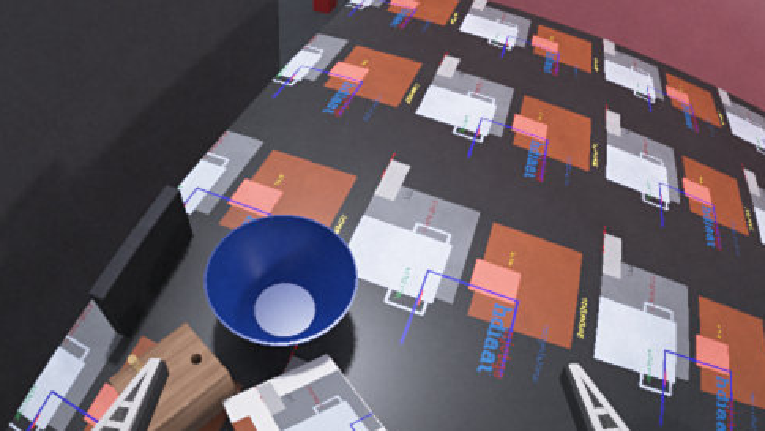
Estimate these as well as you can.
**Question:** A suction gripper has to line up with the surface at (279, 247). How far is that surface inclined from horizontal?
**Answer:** 59 degrees.

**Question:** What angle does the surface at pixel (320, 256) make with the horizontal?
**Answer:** 59 degrees.

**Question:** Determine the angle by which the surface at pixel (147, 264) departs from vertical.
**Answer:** 0 degrees.

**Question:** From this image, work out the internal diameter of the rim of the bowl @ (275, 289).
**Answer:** 114 millimeters.

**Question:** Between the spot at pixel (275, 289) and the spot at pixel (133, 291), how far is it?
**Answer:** 122 millimeters.

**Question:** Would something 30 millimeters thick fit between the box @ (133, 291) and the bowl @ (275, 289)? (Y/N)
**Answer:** Y.

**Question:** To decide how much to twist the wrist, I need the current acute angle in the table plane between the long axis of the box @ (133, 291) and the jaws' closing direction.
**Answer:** 73 degrees.

